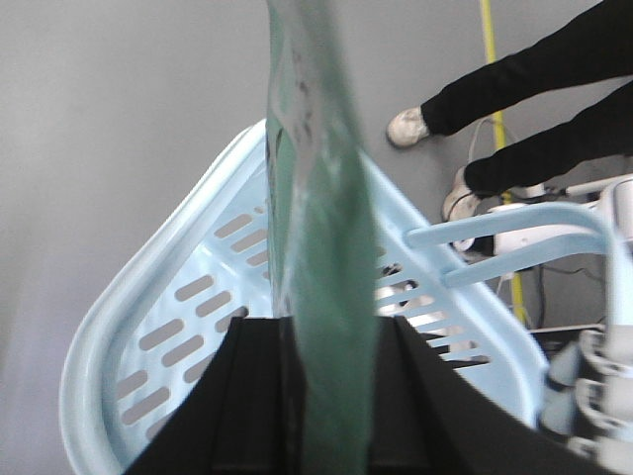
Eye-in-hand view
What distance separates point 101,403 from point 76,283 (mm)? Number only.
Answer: 840
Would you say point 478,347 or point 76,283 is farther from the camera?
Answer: point 76,283
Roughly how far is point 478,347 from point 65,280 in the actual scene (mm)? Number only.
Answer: 832
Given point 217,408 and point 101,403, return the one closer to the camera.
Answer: point 217,408
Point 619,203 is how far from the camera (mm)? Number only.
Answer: 657
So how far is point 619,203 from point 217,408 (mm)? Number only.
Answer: 716
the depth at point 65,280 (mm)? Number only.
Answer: 939
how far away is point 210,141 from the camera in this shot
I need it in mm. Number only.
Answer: 1252
